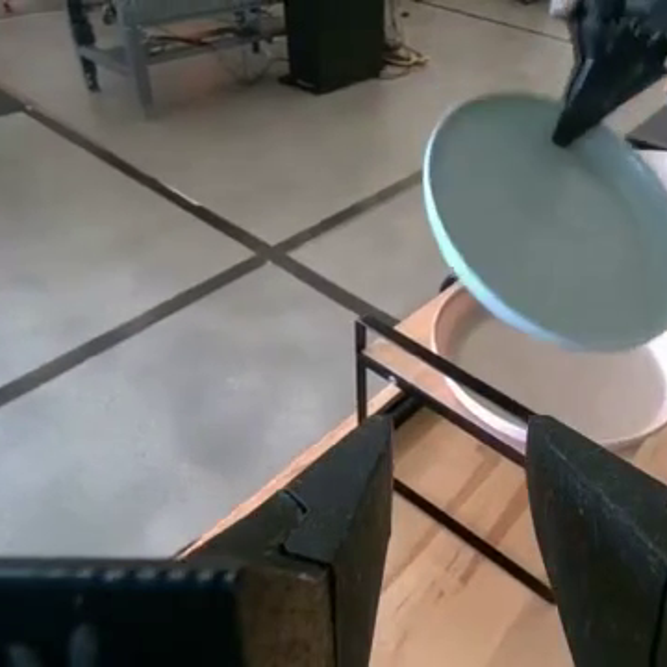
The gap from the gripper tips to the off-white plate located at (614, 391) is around 13.9 inches.
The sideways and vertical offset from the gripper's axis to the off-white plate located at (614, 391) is 5.3 inches to the right and 5.1 inches down.
